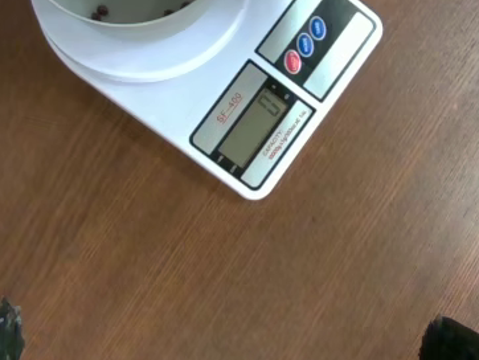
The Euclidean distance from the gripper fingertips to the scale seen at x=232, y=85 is 20.8 centimetres.
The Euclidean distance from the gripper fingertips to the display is 20.3 centimetres.
